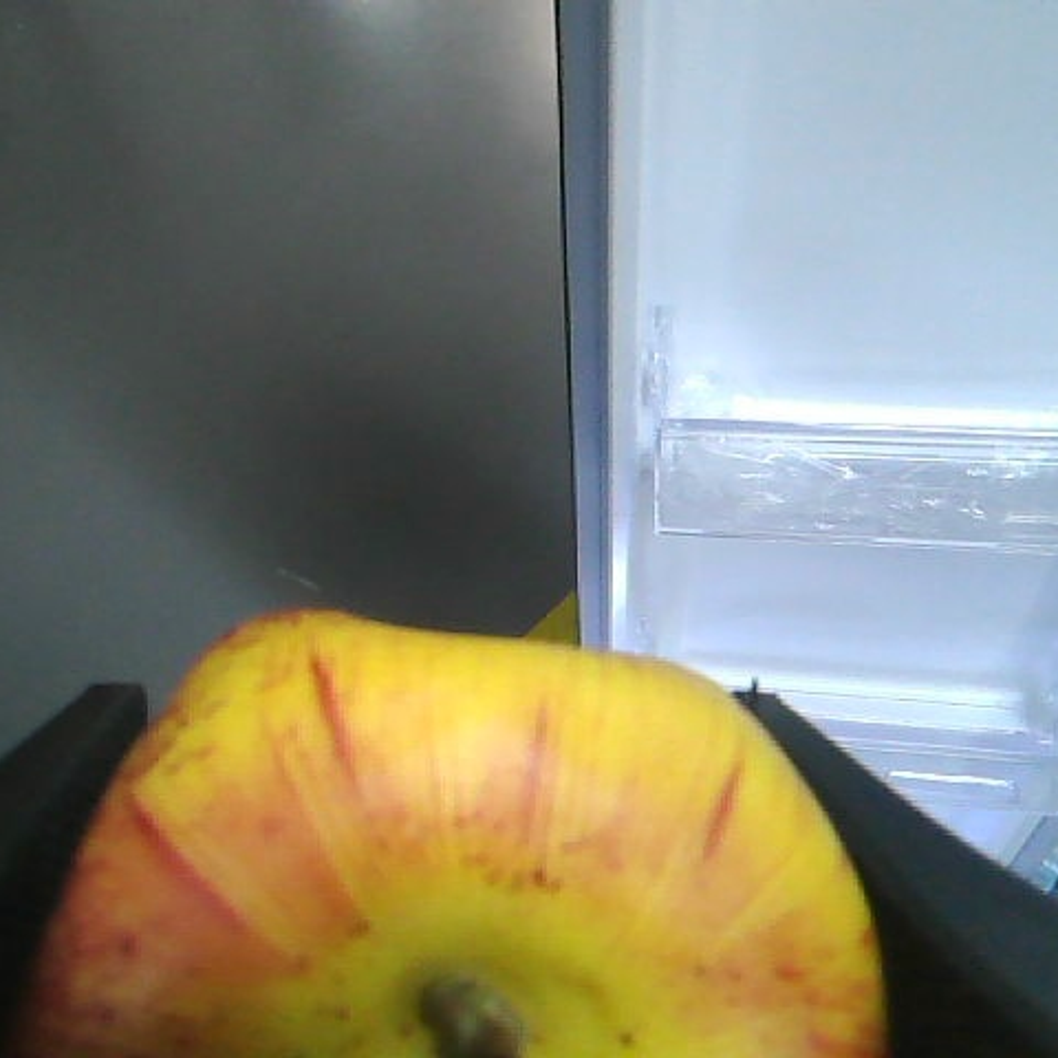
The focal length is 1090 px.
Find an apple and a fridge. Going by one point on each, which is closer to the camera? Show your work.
Apple: pixel (389, 843), depth ≈ 7.8 cm
Fridge: pixel (854, 219), depth ≈ 47.8 cm
Compare the depths: 7.8 < 47.8
Closer: apple
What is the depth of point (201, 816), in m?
0.080
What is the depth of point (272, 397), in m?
1.656
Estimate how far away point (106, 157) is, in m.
2.179
